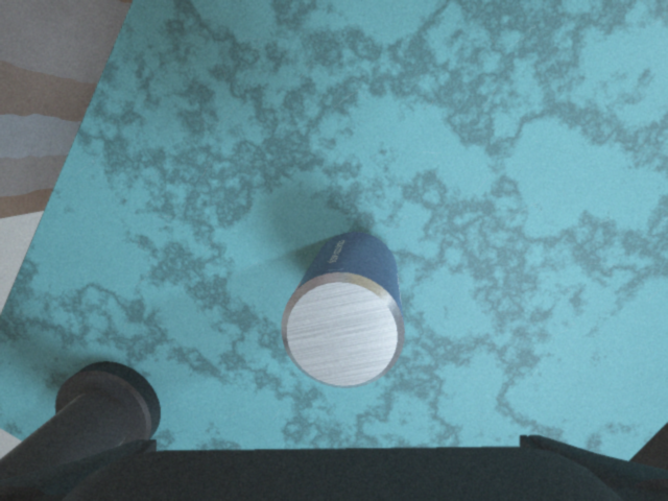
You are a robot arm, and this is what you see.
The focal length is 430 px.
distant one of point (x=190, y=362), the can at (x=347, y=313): Point (x=190, y=362).
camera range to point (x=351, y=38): 30.6 cm.
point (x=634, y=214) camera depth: 31.2 cm.
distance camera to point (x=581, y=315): 33.3 cm.
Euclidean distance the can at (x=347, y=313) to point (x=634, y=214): 23.5 cm.
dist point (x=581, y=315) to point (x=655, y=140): 13.4 cm.
